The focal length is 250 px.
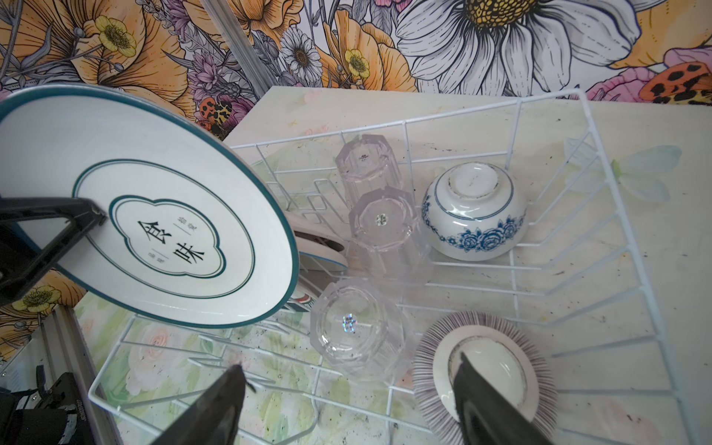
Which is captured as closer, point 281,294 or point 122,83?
point 281,294

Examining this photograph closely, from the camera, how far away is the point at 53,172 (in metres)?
0.15

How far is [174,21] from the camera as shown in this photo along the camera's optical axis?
57.0 cm

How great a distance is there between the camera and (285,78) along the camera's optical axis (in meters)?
0.71

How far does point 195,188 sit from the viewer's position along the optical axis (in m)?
0.15

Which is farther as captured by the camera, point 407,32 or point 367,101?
point 367,101

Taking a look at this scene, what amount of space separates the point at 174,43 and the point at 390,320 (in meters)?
0.76

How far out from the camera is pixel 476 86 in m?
0.44

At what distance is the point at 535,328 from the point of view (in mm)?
247

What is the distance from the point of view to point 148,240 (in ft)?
0.60

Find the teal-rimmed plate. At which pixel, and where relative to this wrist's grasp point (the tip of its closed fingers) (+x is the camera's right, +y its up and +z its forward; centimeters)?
(154, 215), offset (-13.1, 6.4, 7.5)

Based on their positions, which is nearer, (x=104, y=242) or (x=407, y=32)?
(x=104, y=242)

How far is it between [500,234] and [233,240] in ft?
0.80

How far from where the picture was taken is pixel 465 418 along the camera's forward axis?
3.22 inches

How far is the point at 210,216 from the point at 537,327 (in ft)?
1.00

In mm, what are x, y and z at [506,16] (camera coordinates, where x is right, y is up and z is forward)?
(218, 285, 346)

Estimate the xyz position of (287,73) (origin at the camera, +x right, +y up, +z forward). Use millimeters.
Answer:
(-169, 420, 689)

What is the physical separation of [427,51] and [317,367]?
0.50 metres

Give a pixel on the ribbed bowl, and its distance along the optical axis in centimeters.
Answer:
(501, 370), 17.2 centimeters
